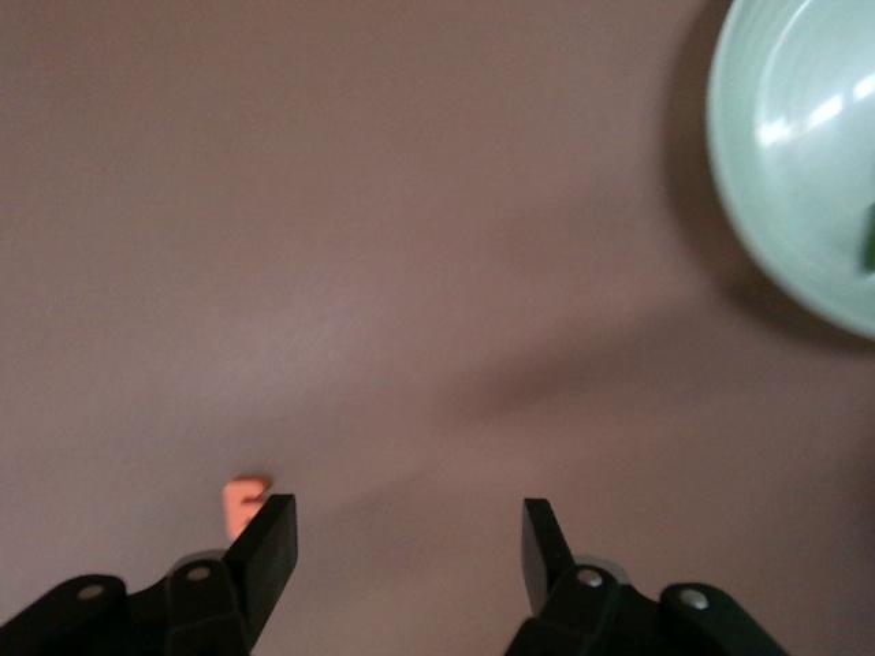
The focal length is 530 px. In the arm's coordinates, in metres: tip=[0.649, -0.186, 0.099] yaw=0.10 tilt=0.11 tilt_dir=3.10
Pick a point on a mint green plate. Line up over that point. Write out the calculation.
Mint green plate: at (790, 92)
Going straight down, the gripper lands at: (444, 442)
Offset right in the picture ≈ 0.156 m
Offset up in the picture ≈ 0.159 m
Picture right, in the arm's axes = (cos(yaw), sin(yaw)) = (cos(0.10), sin(0.10)) = (0.995, 0.100)
Picture up, in the arm's axes = (-sin(yaw), cos(yaw)) = (-0.100, 0.995)
Move = offset right × picture right + offset up × picture up = 0.156 × (0.995, 0.100) + 0.159 × (-0.100, 0.995) = (0.139, 0.174) m
New position = tip + move = (0.649, -0.186) + (0.139, 0.174) = (0.788, -0.012) m
Length of the move = √(0.139² + 0.174²) = 0.223 m
Lined up before moving (within 0.02 m)? 0.223 ≥ 0.02, so no
